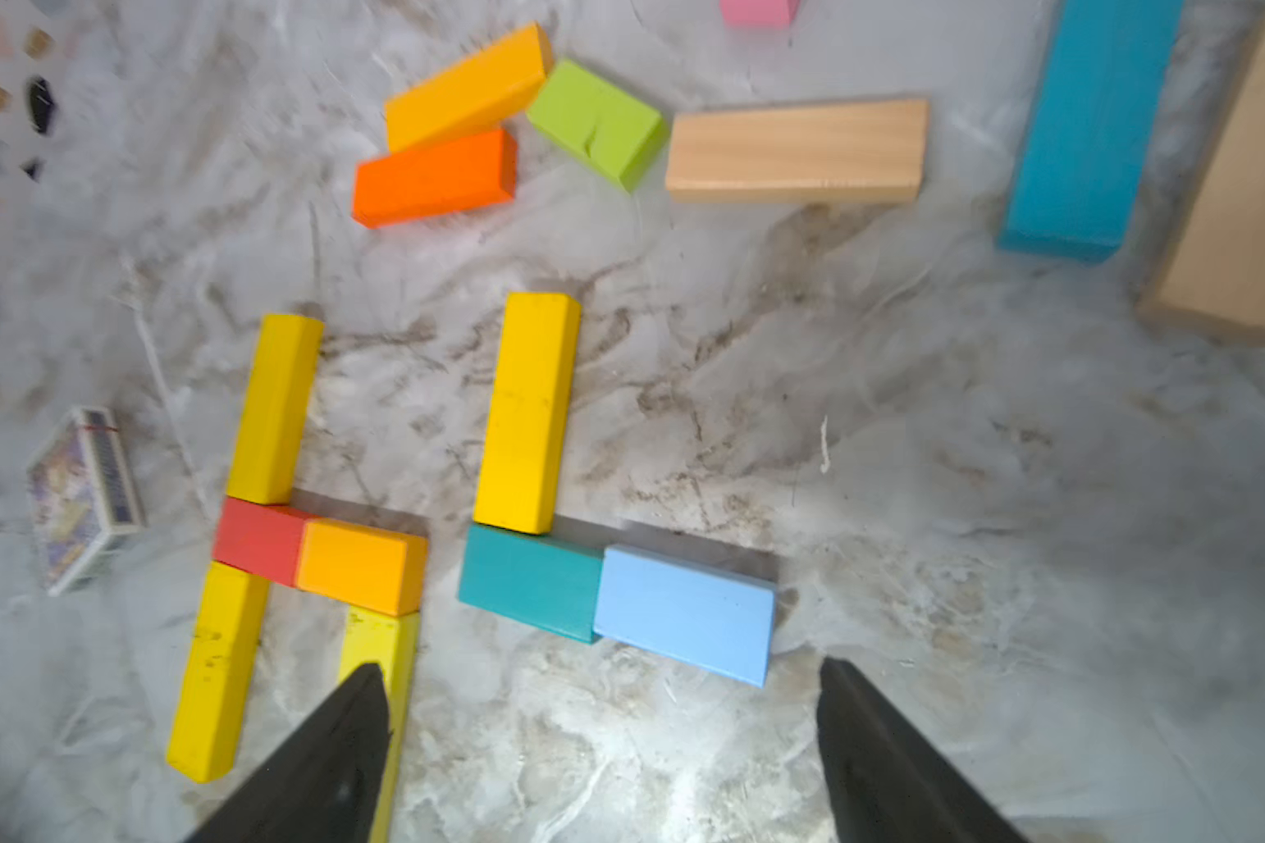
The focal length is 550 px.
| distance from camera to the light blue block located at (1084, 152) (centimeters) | 17 |
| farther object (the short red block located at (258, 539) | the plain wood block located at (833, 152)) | short red block |
